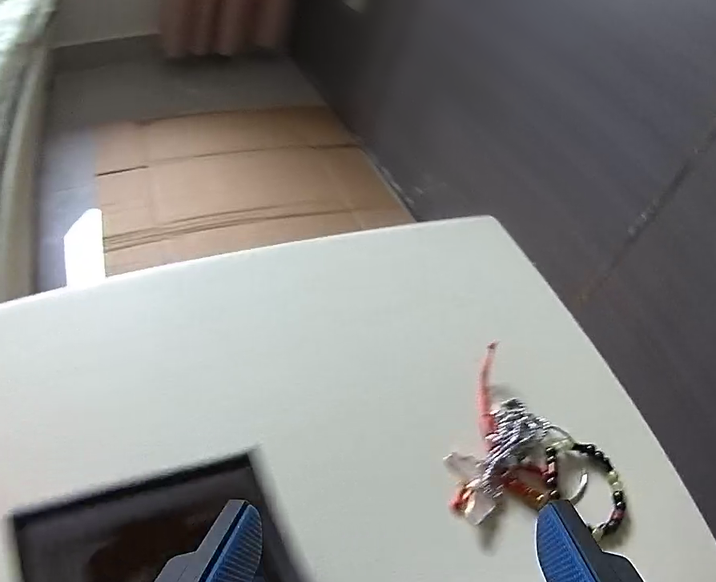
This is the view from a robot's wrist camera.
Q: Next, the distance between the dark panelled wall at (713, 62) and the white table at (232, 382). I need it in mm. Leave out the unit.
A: 663
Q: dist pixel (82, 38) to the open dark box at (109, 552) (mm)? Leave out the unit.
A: 1687
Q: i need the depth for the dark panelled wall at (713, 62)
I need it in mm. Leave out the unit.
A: 466
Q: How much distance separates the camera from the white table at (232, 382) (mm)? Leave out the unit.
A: 255
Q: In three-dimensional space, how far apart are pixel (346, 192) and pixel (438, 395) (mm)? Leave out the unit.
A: 911
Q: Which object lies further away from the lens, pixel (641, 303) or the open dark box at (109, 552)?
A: pixel (641, 303)
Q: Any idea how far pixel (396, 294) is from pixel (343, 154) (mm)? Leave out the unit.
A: 995
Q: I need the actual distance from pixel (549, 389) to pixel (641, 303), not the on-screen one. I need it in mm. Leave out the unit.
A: 444
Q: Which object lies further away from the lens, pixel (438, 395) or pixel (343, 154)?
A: pixel (343, 154)
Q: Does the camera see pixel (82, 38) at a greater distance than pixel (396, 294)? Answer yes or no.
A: Yes.
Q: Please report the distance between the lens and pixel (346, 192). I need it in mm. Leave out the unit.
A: 1139
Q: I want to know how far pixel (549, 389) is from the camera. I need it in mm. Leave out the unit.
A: 300
